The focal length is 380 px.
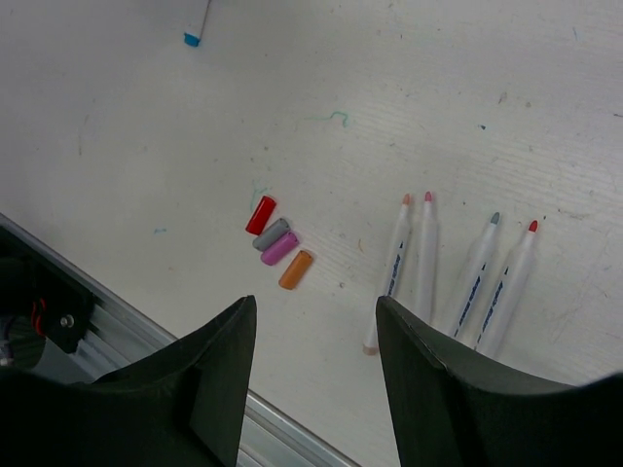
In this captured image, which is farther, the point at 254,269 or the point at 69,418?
the point at 254,269

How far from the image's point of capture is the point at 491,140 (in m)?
0.235

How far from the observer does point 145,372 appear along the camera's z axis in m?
0.074

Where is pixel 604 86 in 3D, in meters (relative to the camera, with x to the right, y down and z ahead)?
(0.159, -0.086, 0.211)

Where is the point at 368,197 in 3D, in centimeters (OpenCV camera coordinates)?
(3.4, -2.9, 26.9)

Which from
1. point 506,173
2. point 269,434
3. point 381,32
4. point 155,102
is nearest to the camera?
point 506,173

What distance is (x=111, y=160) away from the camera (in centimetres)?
38.0

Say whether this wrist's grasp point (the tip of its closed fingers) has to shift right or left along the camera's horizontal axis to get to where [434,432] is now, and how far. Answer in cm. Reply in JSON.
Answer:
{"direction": "right", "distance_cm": 2.4}

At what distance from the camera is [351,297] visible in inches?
10.84

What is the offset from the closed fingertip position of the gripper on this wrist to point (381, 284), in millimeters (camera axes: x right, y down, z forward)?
(43, 12, 109)

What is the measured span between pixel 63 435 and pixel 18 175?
0.532 metres

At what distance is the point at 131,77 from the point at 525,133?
347 mm

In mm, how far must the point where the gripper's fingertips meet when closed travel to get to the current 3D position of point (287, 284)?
141

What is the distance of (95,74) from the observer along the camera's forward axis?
0.388 meters

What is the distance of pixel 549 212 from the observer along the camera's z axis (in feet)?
0.731

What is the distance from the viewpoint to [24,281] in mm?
395

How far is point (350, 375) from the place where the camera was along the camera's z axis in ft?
0.907

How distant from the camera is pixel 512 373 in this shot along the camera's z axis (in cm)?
7.4

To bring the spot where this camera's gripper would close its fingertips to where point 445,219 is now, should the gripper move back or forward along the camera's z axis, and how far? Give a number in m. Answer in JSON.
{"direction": "forward", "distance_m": 0.099}

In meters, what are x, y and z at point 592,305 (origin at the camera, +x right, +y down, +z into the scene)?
(0.155, 0.037, 0.215)

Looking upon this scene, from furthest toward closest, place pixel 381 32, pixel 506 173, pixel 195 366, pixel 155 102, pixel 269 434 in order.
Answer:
pixel 155 102 → pixel 269 434 → pixel 381 32 → pixel 506 173 → pixel 195 366

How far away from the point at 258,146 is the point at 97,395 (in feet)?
0.922

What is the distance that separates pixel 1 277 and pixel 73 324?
0.268ft

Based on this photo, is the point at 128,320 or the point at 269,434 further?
the point at 128,320

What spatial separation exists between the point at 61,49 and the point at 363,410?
473 mm

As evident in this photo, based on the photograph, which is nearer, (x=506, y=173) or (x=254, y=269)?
(x=506, y=173)

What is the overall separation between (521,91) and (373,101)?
0.093 meters
